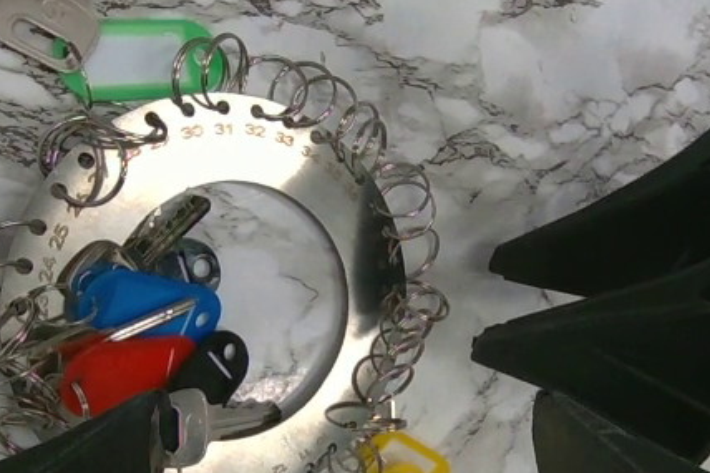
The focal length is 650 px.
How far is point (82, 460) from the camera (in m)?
0.106
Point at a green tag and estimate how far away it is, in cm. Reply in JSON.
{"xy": [130, 62], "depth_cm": 19.1}
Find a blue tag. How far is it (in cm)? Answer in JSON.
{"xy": [123, 294], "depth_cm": 18.5}
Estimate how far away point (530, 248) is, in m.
0.249
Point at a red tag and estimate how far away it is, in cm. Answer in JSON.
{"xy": [103, 374], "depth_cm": 18.0}
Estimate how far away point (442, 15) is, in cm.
25.1
